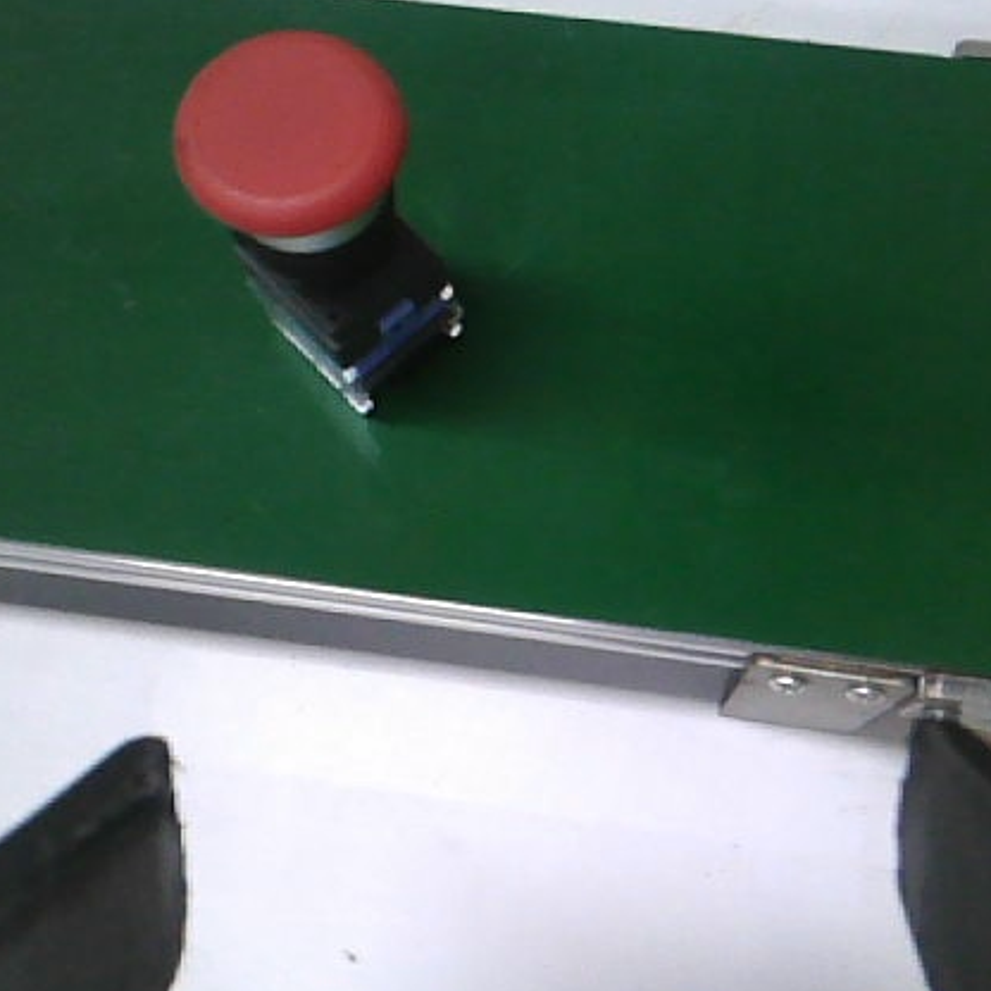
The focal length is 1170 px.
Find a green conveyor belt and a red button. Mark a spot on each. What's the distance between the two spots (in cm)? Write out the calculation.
Green conveyor belt: pixel (858, 353), depth ≈ 25.9 cm
Red button: pixel (291, 122), depth ≈ 18.8 cm
Gap in the image plane ≈ 11.3 cm
Depth gap = 25.9 - 18.8 = 7.1 cm
Straight-line distance = sqrt(gap in the image plane^2 + depth gap^2) = sqrt(11.3^2 + 7.1^2) = 13.3 cm
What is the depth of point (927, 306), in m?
0.261
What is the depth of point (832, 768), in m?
0.299
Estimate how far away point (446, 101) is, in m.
0.281
